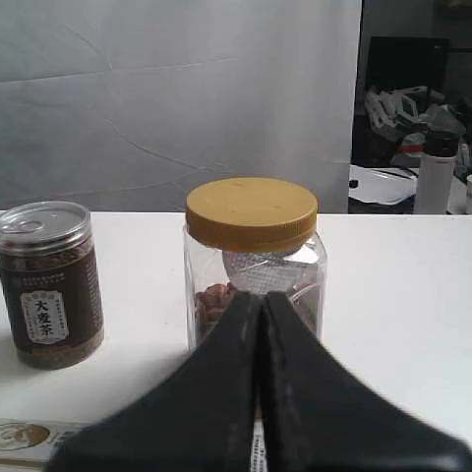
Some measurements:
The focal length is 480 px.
### Should I advise someone starting from the tan-lidded jar near (251, 212) to search to the right in the image for the dark can near (46, 283)?
[A] yes
[B] no
B

### After a horizontal flip of the picture, would the tan-lidded jar near (251, 212) sit further to the left or right than the dark can near (46, 283)?
[A] right
[B] left
B

